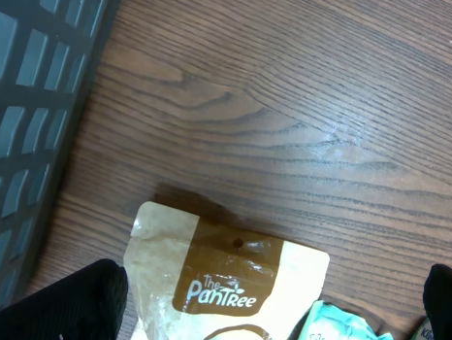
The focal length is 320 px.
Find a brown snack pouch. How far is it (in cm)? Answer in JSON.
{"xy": [226, 281], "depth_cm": 22.7}
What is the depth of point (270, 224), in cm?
25.9
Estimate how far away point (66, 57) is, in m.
0.172
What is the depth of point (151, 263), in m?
0.223
